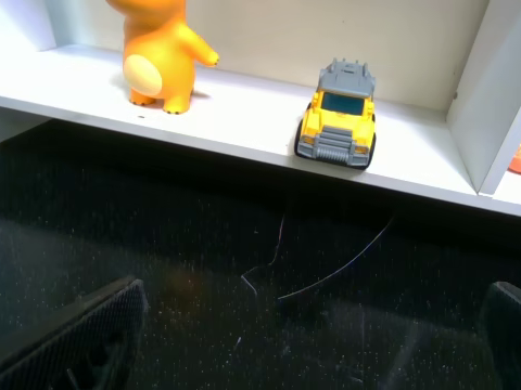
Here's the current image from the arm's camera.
With y measured downward from the top of the image, whose center has the higher y number, the orange plush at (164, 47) or the yellow toy truck?
(A) the orange plush
(B) the yellow toy truck
B
Would the left-right distance between the orange plush and the yellow toy truck start shrinking if the orange plush rolled toward the left of the picture?
(A) yes
(B) no
B
If I drag the orange plush straight toward the yellow toy truck, which way does it move in the image, right or left?
(A) left
(B) right
B
Reading the photo as a north-up map, which of the orange plush or the yellow toy truck would you reach first when walking in from its northern edge?
(A) the yellow toy truck
(B) the orange plush
B
